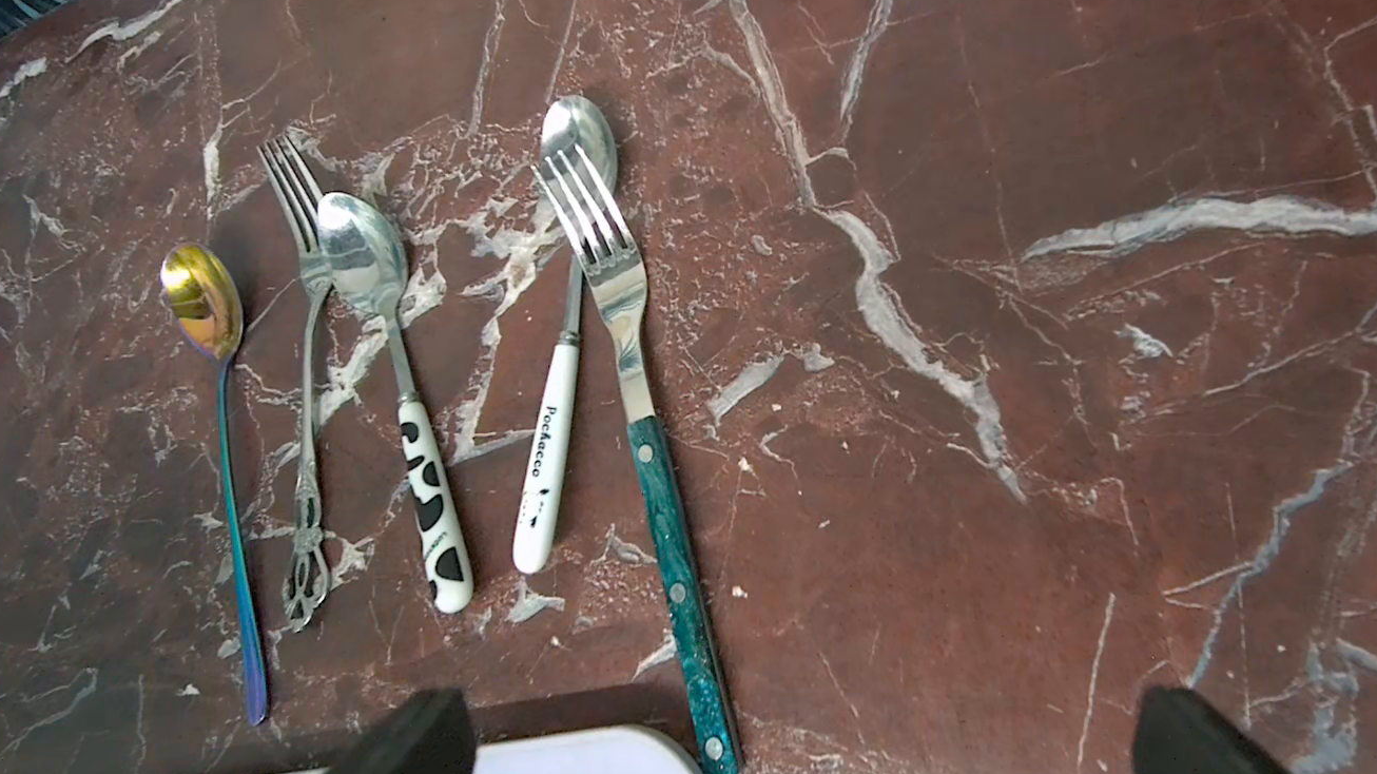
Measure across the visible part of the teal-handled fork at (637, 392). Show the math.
Actual size ≈ 21.7 cm
Edge pixels: (569, 147), (739, 754)
Size in pixels = √((739 − 569)² + (754 − 147)²) = 630 px
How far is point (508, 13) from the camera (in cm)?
33.7
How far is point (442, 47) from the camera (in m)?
0.346
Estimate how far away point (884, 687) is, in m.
0.225
